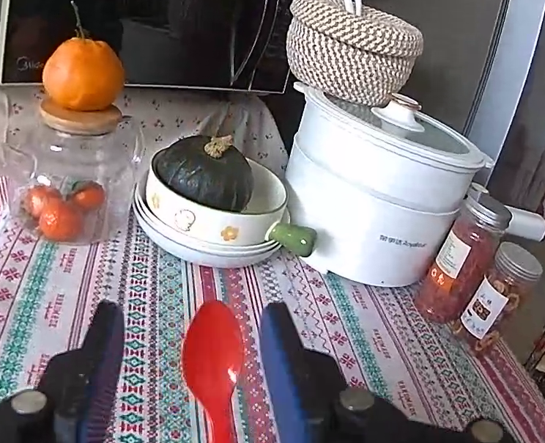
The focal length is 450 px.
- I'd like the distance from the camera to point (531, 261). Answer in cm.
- ~43.2 centimetres
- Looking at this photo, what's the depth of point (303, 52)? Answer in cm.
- ~49.4 centimetres
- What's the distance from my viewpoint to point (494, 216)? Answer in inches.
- ~17.2 inches
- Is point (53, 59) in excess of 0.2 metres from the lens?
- yes
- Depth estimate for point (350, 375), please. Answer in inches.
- ~15.2 inches
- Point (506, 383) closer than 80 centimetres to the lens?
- yes
